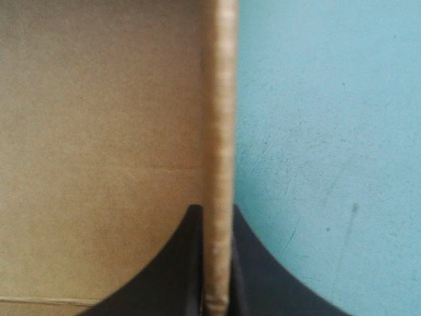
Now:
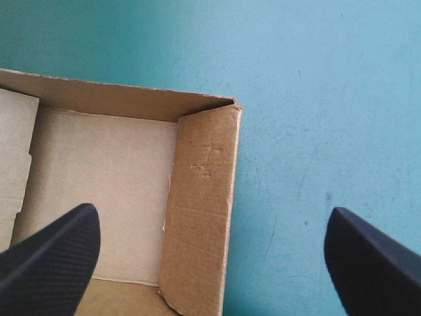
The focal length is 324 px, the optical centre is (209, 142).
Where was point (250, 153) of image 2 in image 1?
[283, 154]
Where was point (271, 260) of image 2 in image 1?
[287, 258]
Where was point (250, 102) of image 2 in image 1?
[290, 106]
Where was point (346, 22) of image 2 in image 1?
[399, 43]
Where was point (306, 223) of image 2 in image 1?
[328, 229]
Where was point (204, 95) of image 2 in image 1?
moved
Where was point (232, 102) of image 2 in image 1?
moved
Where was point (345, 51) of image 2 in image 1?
[393, 69]
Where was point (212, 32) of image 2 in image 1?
[265, 37]
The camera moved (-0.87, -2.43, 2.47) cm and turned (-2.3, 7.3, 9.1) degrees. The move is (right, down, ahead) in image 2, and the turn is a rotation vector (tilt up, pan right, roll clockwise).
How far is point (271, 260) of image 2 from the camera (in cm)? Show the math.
In image 1: (287, 258)
Lens distortion: small
With the camera's turn undone = (287, 258) rotated by (2.3, -7.3, -9.1) degrees = (259, 231)
Shift in y = 231 − 260 = -29 px
Pixels from centre = 231 − 142 = 89 px
Depth = (focal length × move down − pixels from centre × move ahead) / shift = (324 × (-2.43) − 89 × 2.47) / (-29) = (-787.32 − 219.83) / (-29) = -1007.15 / (-29) = 34.7 cm
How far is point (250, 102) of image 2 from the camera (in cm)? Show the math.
In image 1: (290, 106)
Lens distortion: small
With the camera's turn undone = (290, 106) rotated by (2.3, -7.3, -9.1) degrees = (240, 85)
Shift in y = 85 − 102 = -17 px
Pixels from centre = 85 − 142 = -57 px
Depth = (focal length × move down − pixels from centre × move ahead) / shift = (324 × (-2.43) − (-57) × 2.47) / (-17) = (-787.32 − (-140.79)) / (-17) = -646.53 / (-17) = 38.0 cm
